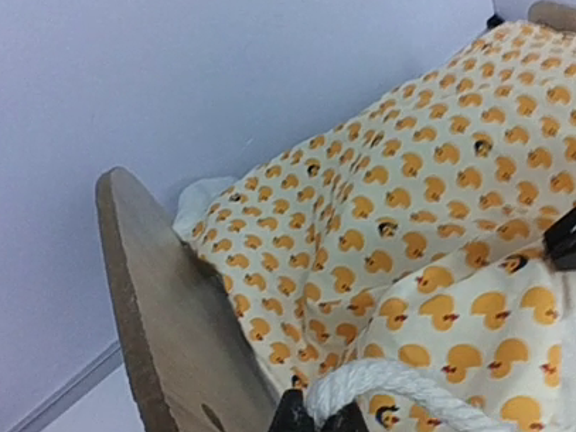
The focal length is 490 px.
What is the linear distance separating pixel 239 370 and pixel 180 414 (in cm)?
14.6

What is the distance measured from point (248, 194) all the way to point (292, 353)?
0.162 meters

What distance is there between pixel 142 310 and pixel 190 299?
0.114 metres

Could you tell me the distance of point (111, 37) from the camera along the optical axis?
1.442 ft

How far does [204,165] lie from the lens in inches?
22.18

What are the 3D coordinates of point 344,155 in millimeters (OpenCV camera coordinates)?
(44, -48, 376)

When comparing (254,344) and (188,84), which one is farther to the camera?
(188,84)

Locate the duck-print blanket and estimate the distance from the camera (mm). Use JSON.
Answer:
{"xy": [449, 183], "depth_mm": 301}

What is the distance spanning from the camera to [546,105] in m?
0.286

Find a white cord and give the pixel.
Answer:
(449, 415)

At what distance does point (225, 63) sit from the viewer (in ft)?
1.735

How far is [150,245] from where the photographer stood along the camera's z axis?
0.979ft

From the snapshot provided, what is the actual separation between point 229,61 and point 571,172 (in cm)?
39.0

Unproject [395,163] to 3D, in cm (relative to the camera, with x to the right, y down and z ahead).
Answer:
(7.0, -3.4, 31.0)

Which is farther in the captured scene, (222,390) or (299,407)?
(222,390)

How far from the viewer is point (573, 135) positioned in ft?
0.891

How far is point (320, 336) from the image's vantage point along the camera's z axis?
0.295 m

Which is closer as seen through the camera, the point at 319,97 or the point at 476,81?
the point at 476,81

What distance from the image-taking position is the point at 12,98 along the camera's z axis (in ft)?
1.330
